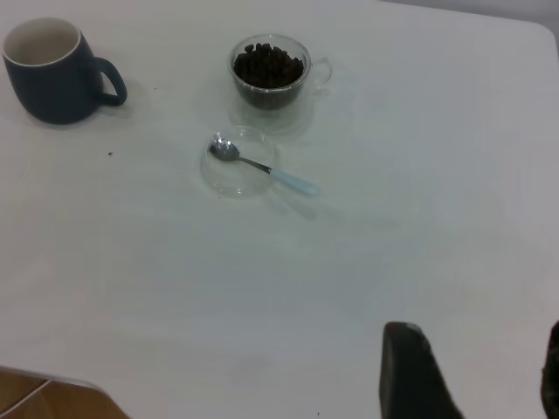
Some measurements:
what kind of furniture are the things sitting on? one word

table

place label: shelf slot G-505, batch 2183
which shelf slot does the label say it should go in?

it should go in shelf slot G-505.

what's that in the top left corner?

it's a dark mug with a handle.

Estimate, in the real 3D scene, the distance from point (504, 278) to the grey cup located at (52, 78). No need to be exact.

roughly 49 centimeters

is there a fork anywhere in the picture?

no, there's no fork

